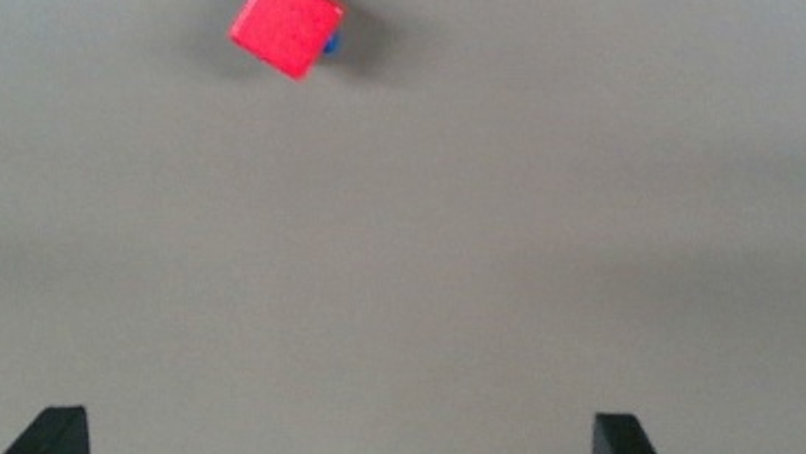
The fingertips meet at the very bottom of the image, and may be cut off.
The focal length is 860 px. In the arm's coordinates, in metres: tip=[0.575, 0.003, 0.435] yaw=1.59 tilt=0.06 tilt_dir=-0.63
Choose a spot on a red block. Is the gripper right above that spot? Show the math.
Red block: at (291, 18)
Going straight down, the gripper lands at: (405, 108)
Offset right in the image: about -0.062 m
Offset up in the image: about 0.066 m
Image right, in the arm's axes = (cos(yaw), sin(yaw)) = (cos(1.59), sin(1.59)) = (-0.019, 1.000)
Image up, in the arm's axes = (-sin(yaw), cos(yaw)) = (-1.000, -0.019)
Move = offset right * image right + offset up * image up = -0.062 * (-0.019, 1.000) + 0.066 * (-1.000, -0.019) = (-0.065, -0.063) m
New position = tip + move = (0.575, 0.003) + (-0.065, -0.063) = (0.510, -0.060) m
Distance to move = sqrt((-0.065)^2 + (-0.063)^2) = 0.091 m
Lined up (within 0.02 m)? 0.091 >= 0.02, so no
